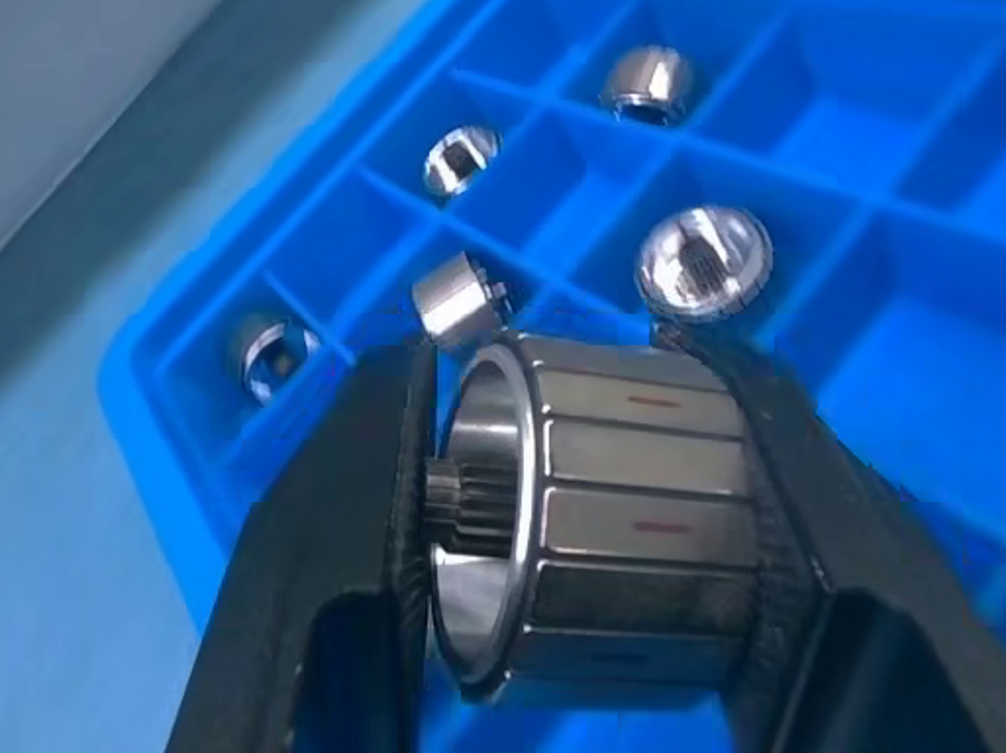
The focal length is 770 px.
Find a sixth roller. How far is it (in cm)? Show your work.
Location: (589, 520)
Edges: (587, 701), (597, 345)
Size in pixels = sqrt((597 - 587)^2 + (701 - 345)^2) = 356 px
Real size ≈ 3.3 cm
Depth = focal length * real size / size in pixels = 770 * 3.3 / 356 = 7.1 cm
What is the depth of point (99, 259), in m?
0.466
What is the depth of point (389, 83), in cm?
27.8
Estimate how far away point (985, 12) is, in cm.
16.8
